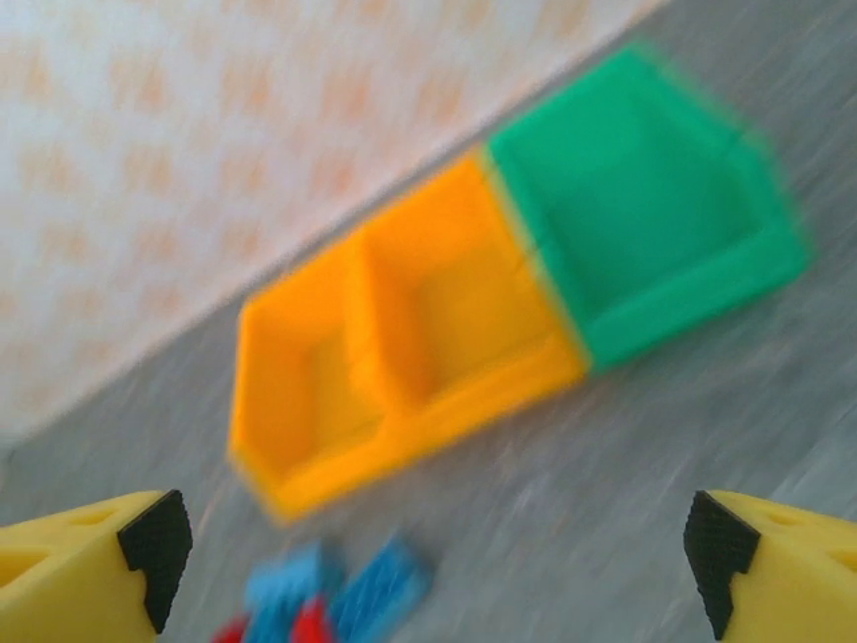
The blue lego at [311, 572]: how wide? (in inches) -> Maybe 1.1 in.
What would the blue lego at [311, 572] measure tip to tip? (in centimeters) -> Best guess, 6.6 cm.
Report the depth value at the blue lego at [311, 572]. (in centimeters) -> Approximately 33.7 cm.
